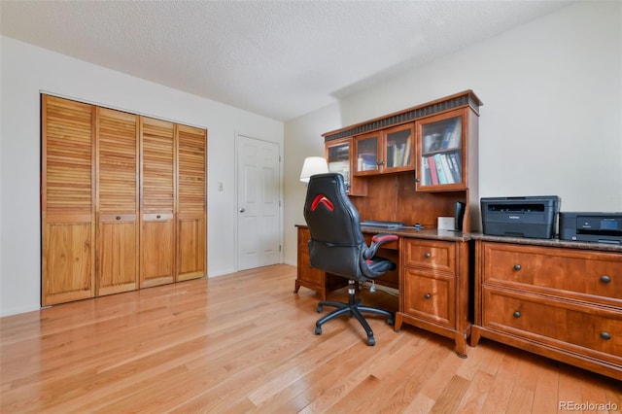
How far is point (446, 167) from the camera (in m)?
2.125
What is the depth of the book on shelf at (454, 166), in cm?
207.6
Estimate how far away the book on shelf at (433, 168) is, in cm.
220.9
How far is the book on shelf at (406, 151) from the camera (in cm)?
237.9
